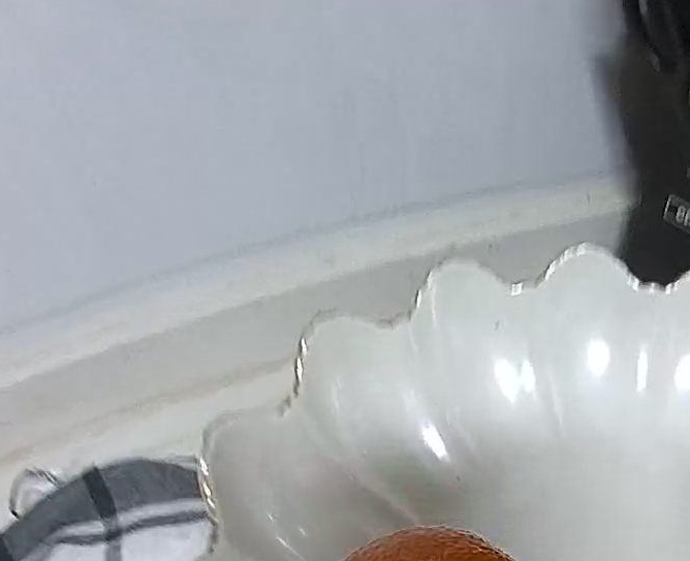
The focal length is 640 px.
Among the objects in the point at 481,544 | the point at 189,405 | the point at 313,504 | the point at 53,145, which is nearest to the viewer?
the point at 481,544

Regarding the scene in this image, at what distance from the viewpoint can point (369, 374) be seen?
23.9cm

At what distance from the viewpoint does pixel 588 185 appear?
372 mm

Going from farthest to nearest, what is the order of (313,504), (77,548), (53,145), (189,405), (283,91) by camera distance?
(189,405) > (283,91) > (53,145) > (77,548) > (313,504)

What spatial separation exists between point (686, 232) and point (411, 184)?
150mm

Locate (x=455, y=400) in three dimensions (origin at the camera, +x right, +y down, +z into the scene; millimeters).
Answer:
(44, 48, 249)

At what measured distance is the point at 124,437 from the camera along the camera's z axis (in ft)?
0.99

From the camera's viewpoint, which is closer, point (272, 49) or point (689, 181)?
point (272, 49)

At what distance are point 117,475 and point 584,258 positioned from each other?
0.23 metres

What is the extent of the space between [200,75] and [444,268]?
0.14 metres

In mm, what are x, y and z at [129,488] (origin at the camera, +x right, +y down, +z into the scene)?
(-95, 85, 253)

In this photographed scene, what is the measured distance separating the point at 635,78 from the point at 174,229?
27.5 centimetres

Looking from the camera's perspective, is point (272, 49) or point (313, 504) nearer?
point (313, 504)

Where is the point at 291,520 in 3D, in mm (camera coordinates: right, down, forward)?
(-19, 78, 199)

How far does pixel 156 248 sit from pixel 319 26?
0.421 ft

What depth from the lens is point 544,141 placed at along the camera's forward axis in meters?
0.35

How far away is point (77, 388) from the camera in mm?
298

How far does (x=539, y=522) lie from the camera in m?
0.22

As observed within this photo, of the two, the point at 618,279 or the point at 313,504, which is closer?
the point at 313,504

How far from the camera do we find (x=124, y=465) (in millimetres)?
259

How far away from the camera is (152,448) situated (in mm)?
293

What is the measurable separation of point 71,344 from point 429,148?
0.20 m

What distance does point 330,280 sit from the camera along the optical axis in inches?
12.82
